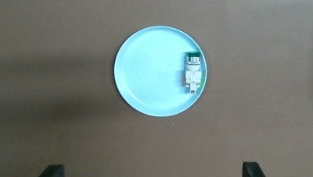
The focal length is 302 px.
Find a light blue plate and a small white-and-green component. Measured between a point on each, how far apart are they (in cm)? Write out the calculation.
Light blue plate: at (148, 76), depth: about 61.7 cm
Small white-and-green component: at (192, 73), depth: about 58.4 cm
Gap across the image: about 8.9 cm
Depth gap = 61.7 - 58.4 = 3.3 cm
Total distance = sqrt(gap across the image^2 + depth gap^2) = sqrt(8.9^2 + 3.3^2) = 9.5 cm
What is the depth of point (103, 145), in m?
0.649
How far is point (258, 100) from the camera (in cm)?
62.4
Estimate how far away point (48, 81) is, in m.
0.626
